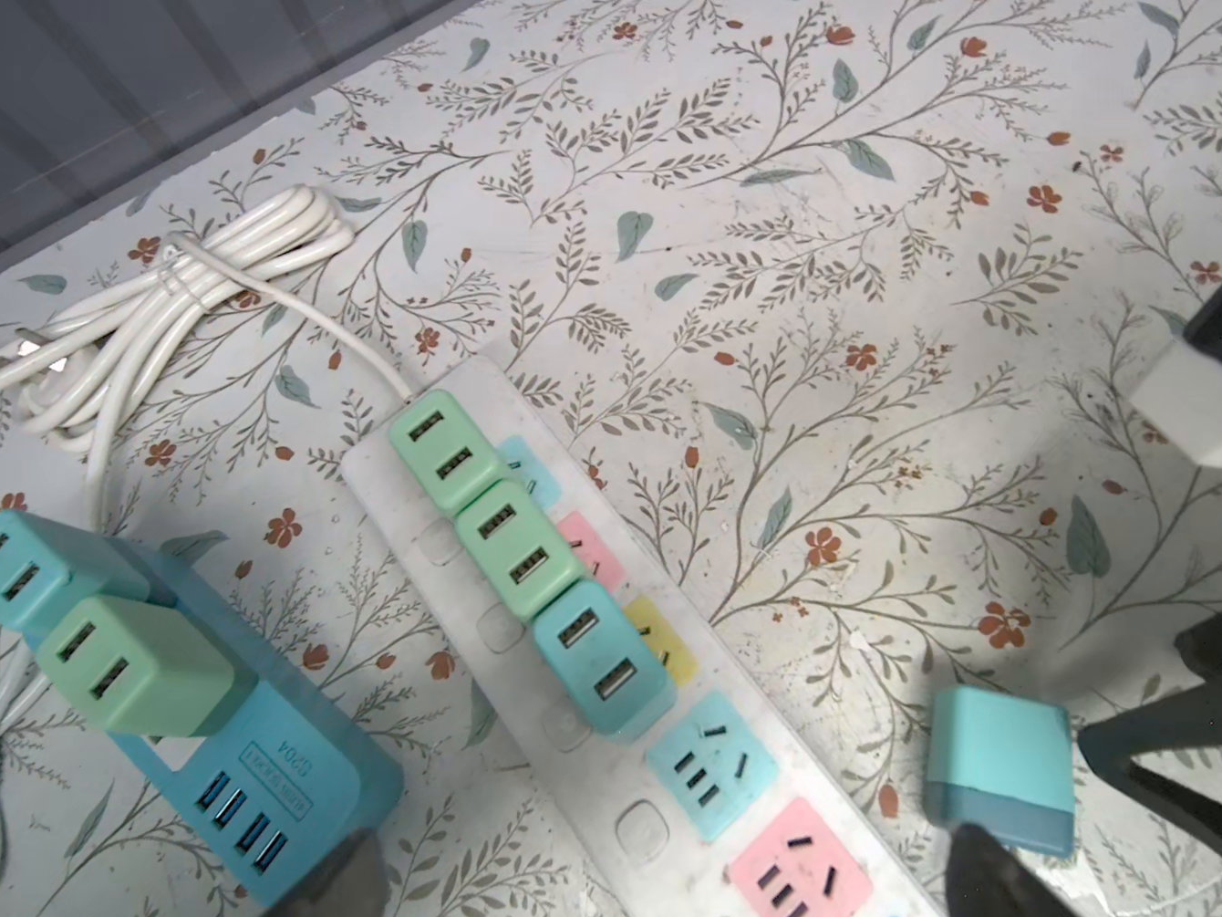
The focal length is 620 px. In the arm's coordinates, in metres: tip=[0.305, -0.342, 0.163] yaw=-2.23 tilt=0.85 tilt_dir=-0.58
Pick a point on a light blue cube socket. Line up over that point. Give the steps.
Light blue cube socket: at (1000, 778)
Where the gripper would land: (689, 818)
Offset right in the picture ≈ 0.104 m
Offset up in the picture ≈ 0.011 m
Picture right, in the arm's axes = (cos(yaw), sin(yaw)) = (cos(-2.23), sin(-2.23)) = (-0.612, -0.790)
Picture up, in the arm's axes = (-sin(yaw), cos(yaw)) = (0.790, -0.612)
Move = offset right · picture right + offset up · picture up = 0.104 · (-0.612, -0.790) + 0.011 · (0.790, -0.612) = (-0.055, -0.089) m
Goal = tip + move = (0.305, -0.342) + (-0.055, -0.089) = (0.250, -0.431) m
Distance to move = √((-0.055)² + (-0.089)²) = 0.105 m
Lined up before the move (within 0.02 m)? 0.105 ≥ 0.02, so no
